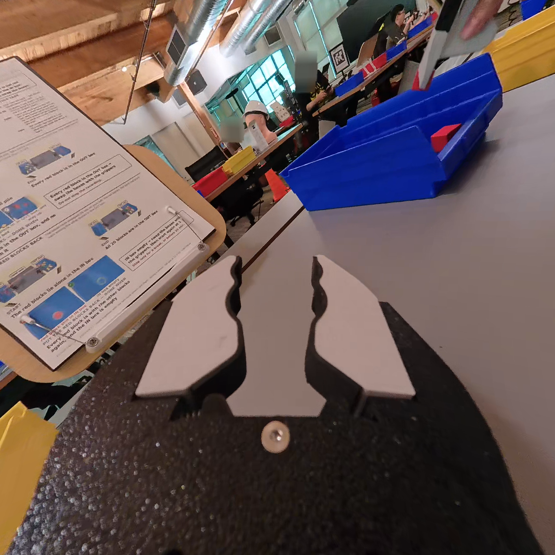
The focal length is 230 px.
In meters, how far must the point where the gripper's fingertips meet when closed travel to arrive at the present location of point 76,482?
0.117

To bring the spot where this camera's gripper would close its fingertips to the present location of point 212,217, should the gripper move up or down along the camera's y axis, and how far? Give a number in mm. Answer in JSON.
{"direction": "up", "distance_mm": 95}

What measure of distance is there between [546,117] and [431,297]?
345mm

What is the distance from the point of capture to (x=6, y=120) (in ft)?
1.154

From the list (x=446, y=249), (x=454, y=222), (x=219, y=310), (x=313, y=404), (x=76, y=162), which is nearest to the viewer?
(x=219, y=310)

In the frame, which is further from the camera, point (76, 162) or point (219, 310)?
point (76, 162)

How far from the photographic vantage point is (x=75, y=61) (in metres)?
3.872

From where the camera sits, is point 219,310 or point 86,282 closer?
point 219,310

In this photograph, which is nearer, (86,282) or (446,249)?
(446,249)

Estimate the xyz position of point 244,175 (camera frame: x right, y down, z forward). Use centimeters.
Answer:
(-27.9, -85.5, 194.3)

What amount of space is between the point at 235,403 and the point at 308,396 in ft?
0.279

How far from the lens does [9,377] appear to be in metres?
1.147

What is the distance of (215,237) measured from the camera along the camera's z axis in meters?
0.404

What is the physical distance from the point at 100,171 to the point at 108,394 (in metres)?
0.436

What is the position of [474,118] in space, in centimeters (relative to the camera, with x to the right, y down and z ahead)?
(26.5, -21.4, 31.3)

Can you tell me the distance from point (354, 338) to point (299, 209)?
536 mm

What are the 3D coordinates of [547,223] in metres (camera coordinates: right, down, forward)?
(0.239, -0.048, 0.206)

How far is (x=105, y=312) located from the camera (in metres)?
0.317

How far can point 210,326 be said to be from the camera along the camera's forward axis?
80mm

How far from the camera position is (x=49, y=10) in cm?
286.9

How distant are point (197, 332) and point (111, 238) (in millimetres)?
359

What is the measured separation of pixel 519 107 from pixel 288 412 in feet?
1.883

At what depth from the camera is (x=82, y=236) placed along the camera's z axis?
337 mm

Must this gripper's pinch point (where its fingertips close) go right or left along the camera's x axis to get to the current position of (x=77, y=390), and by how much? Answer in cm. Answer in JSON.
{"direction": "left", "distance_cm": 148.3}

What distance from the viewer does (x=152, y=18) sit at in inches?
175.47

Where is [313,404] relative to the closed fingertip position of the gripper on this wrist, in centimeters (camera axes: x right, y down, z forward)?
(3.1, 11.9, 5.6)

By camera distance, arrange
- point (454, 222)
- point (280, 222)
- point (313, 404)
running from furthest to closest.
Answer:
point (280, 222) > point (454, 222) > point (313, 404)
